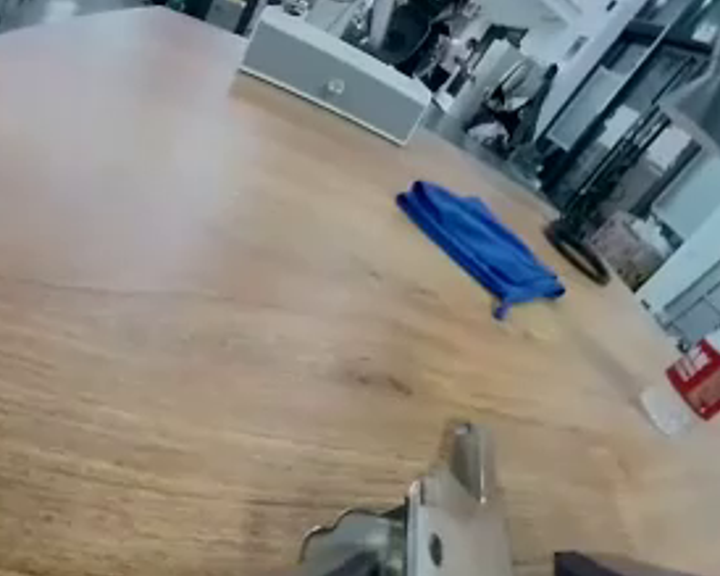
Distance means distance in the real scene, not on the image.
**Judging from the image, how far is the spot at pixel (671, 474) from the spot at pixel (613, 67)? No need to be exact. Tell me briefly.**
Somewhere around 575 centimetres.

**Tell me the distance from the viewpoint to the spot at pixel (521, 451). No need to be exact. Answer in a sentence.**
The depth is 18 centimetres.

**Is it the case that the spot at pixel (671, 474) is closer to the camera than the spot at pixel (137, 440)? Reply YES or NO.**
NO.

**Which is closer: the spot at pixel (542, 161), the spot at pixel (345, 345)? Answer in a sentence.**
It looks like the spot at pixel (345, 345) is nearer.

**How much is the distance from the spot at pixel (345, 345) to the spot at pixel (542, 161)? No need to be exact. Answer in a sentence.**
That's roughly 548 centimetres.

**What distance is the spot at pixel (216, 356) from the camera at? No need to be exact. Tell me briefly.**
Around 15 centimetres.

